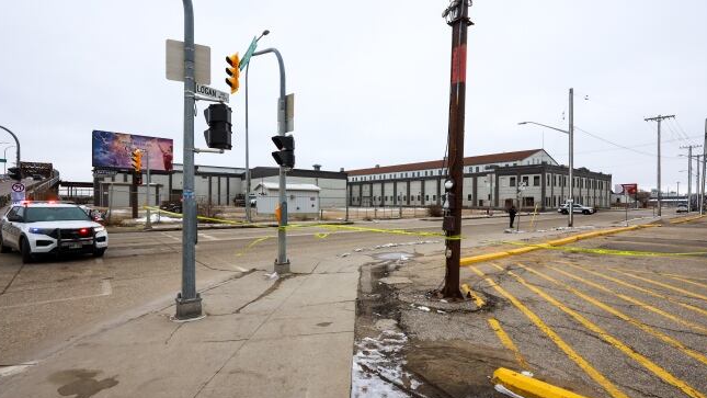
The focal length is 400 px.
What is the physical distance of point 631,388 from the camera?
3352 millimetres

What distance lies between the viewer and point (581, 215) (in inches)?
1926

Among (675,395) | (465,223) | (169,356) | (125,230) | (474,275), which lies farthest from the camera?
(465,223)

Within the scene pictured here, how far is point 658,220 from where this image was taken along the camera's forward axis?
1265 inches

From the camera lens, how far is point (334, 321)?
5.23 metres

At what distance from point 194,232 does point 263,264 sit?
4830mm

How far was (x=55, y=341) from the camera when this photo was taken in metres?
4.85

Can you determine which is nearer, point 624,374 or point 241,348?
point 624,374

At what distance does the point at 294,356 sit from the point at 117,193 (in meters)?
49.0

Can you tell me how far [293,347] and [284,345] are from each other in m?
0.11

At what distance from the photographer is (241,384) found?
3.49 meters

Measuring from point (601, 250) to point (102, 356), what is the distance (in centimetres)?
1330

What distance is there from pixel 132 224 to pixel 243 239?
11550mm

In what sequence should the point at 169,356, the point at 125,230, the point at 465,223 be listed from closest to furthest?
1. the point at 169,356
2. the point at 125,230
3. the point at 465,223

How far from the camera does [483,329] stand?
4929mm

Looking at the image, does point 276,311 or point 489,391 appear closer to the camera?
point 489,391

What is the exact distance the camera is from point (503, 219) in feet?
118

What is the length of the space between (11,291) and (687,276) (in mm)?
13164

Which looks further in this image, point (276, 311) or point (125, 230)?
point (125, 230)

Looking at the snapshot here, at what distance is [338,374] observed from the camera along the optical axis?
11.9 feet

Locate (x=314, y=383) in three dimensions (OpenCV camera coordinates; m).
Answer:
(-0.34, 1.61, 3.47)

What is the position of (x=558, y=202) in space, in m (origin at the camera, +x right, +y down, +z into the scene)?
(36.59, 0.63, 70.60)

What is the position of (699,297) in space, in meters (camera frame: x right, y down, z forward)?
(5.63, 1.61, 6.36)
